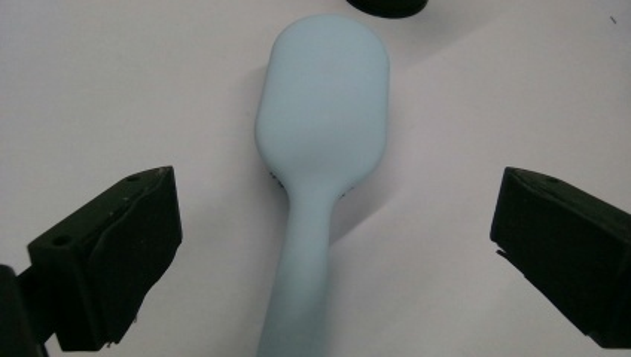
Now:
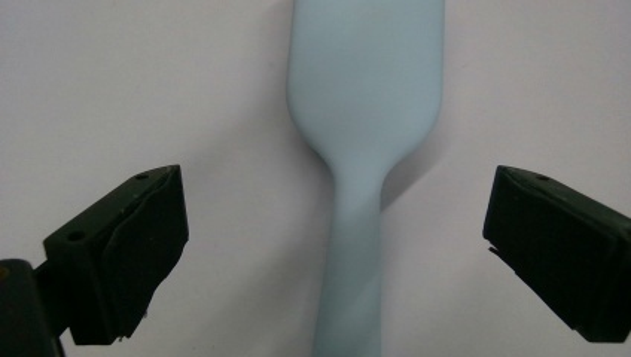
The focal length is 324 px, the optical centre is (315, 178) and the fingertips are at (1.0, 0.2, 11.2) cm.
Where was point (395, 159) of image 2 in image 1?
[346, 184]
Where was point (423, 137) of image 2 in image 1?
[372, 167]
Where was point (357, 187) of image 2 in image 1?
[309, 206]
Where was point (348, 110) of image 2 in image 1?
[307, 141]
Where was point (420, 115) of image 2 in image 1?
[367, 150]
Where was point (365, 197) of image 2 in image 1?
[316, 215]
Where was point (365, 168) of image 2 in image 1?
[317, 191]
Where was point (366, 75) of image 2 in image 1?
[324, 114]
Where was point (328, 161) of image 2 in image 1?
[285, 184]
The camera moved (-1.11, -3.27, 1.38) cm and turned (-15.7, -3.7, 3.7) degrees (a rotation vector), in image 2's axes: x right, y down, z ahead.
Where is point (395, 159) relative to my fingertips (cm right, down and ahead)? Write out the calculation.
Same point in image 1: (346, 184)
Lens distortion: small
With the camera's turn undone = (346, 184) rotated by (15.7, 3.7, -3.7) degrees = (366, 90)
Disparity in y = 90 - 159 = -69 px
Pixels from centre = 90 - 178 = -88 px
Depth = (focal length * move down - pixels from centre * move ahead) / disparity = (324 * (-3.27) - (-88) * 1.38) / (-69) = (-1059.48 - (-121.44)) / (-69) = -938.04 / (-69) = 13.6 cm
Right of the camera = (x - centre x) * depth / focal length = (395 - 315) * 13.6 / 324 = 3.4 cm
Down from the camera = (y - centre y) * depth / focal length = (159 - 178) * 13.6 / 324 = -0.8 cm
Offset = (right, down, depth) - fingertips = (3.4, -0.8, 13.6) - (1.0, 0.2, 11.2) = (2.4, -1.0, 2.4) cm
Between the fingers? no
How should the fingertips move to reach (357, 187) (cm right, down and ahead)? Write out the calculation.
Same point in image 1: (309, 206)
Lens distortion: small
With the camera's turn undone = (309, 206) rotated by (15.7, 3.7, -3.7) degrees = (329, 116)
Disparity in y = 116 - 187 = -71 px
Pixels from centre = 116 - 178 = -62 px
Depth = (focal length * move down - pixels from centre * move ahead) / disparity = (324 * (-3.27) - (-62) * 1.38) / (-71) = (-1059.48 - (-85.56)) / (-71) = -973.92 / (-71) = 13.7 cm
Right of the camera = (x - centre x) * depth / focal length = (357 - 315) * 13.7 / 324 = 1.8 cm
Down from the camera = (y - centre y) * depth / focal length = (187 - 178) * 13.7 / 324 = 0.4 cm
Offset = (right, down, depth) - fingertips = (1.8, 0.4, 13.7) - (1.0, 0.2, 11.2) = (0.8, 0.2, 2.5) cm
Between the fingers? no
